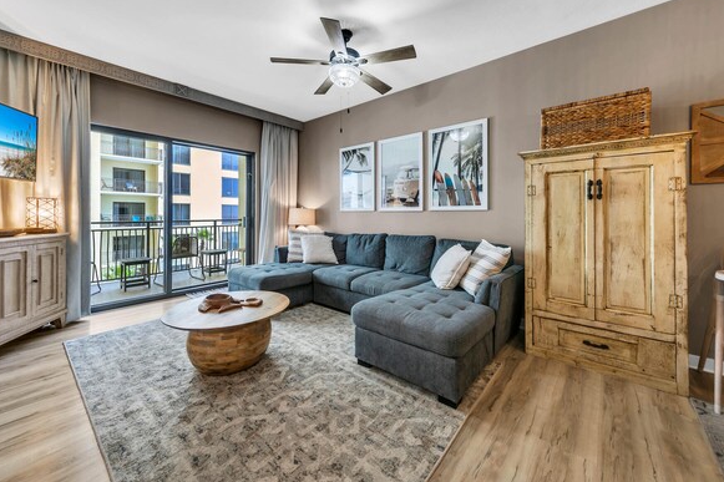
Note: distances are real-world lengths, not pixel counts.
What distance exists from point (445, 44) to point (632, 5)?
4.58ft

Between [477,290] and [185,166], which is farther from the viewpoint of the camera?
[185,166]

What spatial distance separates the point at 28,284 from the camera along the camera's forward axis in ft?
8.51

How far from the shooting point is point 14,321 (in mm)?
2477

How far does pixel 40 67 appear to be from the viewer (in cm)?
292

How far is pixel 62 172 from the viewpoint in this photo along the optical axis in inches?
121

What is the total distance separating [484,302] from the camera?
7.39 ft

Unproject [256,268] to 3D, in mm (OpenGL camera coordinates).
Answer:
(-1310, -331, -3761)

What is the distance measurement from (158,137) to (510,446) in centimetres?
465

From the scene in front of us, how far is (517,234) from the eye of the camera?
9.92ft

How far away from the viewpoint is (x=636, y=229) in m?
2.00

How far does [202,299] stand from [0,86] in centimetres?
277

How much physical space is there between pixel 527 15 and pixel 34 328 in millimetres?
4880

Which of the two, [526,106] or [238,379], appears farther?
[526,106]

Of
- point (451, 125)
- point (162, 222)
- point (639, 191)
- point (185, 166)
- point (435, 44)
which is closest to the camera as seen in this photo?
point (639, 191)

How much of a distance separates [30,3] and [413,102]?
3.49m

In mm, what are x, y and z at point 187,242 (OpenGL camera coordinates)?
(-2960, -10, -5153)

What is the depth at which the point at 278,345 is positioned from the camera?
2601 mm

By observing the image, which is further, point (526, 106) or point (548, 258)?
point (526, 106)

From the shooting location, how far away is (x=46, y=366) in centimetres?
228

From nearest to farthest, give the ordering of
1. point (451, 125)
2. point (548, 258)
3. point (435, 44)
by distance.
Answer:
point (548, 258) < point (435, 44) < point (451, 125)

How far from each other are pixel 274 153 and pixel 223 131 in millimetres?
806

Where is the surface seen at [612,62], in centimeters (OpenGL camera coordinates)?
(209, 149, -244)
